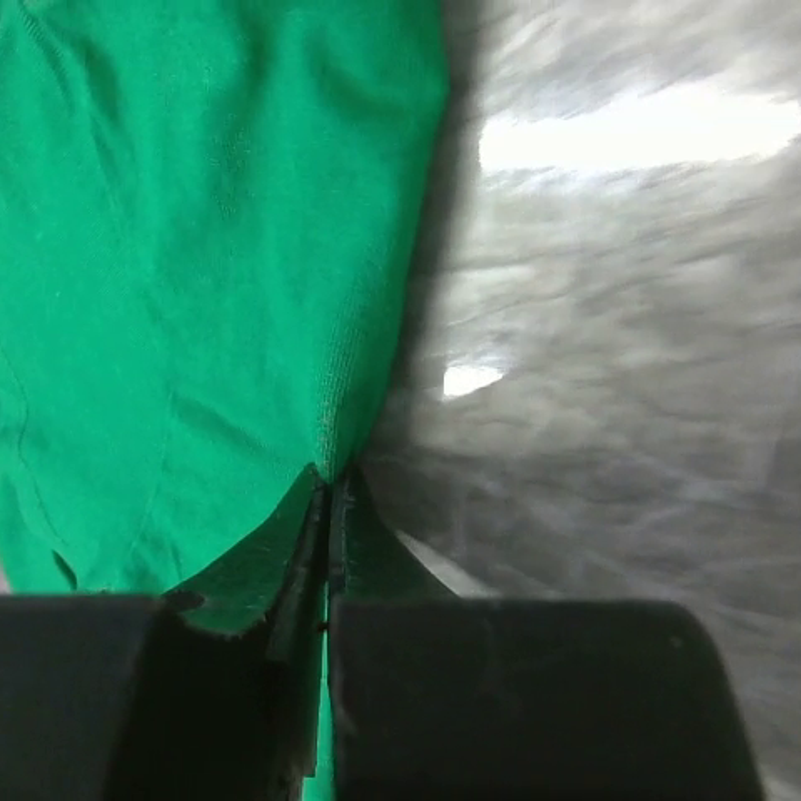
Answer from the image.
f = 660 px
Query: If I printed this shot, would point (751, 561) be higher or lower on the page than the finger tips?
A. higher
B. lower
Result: B. lower
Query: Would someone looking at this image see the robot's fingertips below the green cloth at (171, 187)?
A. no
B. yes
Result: B. yes
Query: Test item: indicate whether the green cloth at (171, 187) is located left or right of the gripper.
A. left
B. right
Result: A. left
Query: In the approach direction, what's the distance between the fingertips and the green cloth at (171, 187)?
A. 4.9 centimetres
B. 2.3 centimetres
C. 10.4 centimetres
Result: A. 4.9 centimetres
